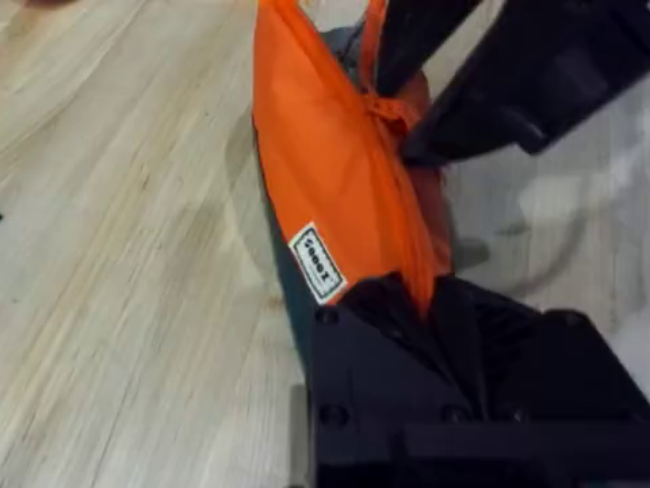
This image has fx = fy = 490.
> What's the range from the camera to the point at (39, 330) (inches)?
10.1 inches
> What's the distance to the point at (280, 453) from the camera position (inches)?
9.2 inches
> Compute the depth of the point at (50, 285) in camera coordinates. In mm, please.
268 millimeters
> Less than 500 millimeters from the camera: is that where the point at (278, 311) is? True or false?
true
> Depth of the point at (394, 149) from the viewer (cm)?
21.8 centimeters
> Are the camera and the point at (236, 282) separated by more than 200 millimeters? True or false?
true
